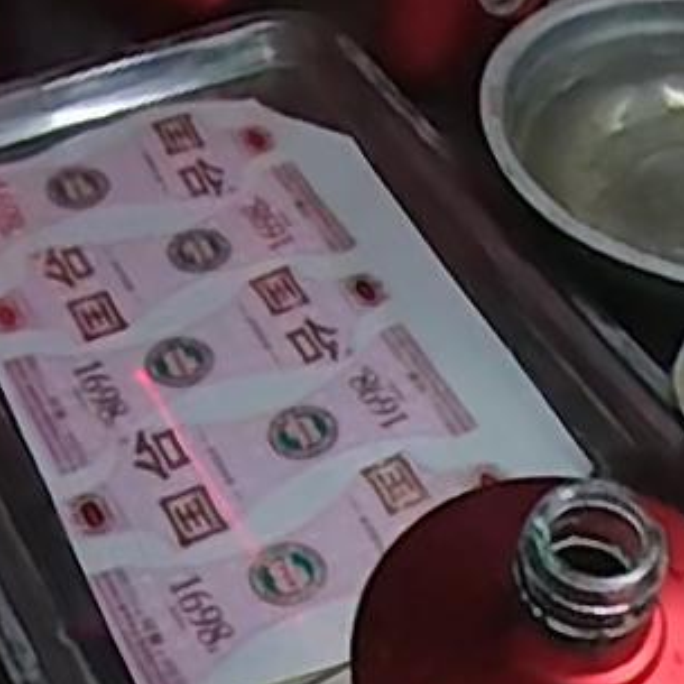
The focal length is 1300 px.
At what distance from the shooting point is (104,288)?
1.846ft

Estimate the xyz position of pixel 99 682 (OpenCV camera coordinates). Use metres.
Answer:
(-0.078, 0.111, 0.427)

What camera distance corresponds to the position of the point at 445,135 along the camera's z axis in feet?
1.980

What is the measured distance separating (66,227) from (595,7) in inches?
10.33

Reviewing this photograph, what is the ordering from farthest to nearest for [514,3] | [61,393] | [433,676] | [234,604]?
[514,3]
[61,393]
[234,604]
[433,676]

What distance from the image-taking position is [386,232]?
1.841 ft

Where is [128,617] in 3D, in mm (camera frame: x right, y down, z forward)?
(-71, 94, 445)

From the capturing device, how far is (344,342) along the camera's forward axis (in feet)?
1.747

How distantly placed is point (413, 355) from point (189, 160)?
157mm

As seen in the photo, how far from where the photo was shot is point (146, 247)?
57.8 centimetres

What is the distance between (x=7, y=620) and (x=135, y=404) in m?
0.109

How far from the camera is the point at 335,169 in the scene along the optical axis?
1.945ft

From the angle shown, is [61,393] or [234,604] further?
[61,393]

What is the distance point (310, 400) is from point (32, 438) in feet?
0.344

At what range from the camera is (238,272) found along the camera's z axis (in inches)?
22.33

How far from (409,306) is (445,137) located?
102mm

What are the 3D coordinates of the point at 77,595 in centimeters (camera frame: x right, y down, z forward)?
(-9.1, 8.8, 45.9)

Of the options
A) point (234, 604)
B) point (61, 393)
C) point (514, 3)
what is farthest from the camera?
point (514, 3)

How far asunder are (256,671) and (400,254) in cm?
20.0

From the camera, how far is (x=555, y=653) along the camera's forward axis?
8.98 inches

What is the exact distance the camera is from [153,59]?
0.638 meters

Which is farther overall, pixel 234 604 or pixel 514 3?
pixel 514 3
